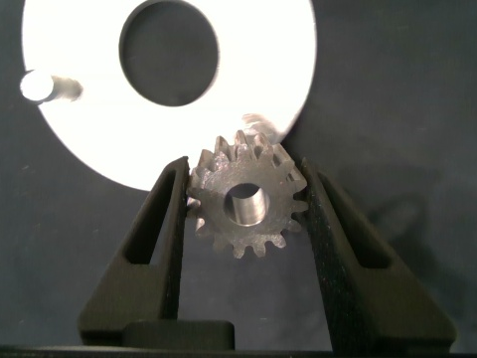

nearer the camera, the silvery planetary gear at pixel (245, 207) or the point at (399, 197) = silvery planetary gear at pixel (245, 207)
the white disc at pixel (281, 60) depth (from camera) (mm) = 158
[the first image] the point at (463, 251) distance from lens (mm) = 198
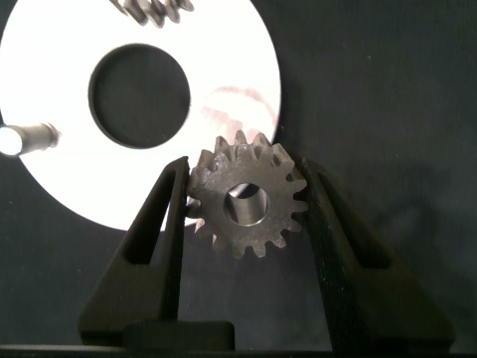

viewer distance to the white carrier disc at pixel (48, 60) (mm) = 148
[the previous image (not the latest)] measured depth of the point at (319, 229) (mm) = 99
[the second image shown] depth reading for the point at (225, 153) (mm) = 104
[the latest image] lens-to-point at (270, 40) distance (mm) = 154
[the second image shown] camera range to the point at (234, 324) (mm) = 193
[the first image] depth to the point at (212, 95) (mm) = 159
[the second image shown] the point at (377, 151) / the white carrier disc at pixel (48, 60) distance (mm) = 173
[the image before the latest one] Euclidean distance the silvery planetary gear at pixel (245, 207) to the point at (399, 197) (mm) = 111
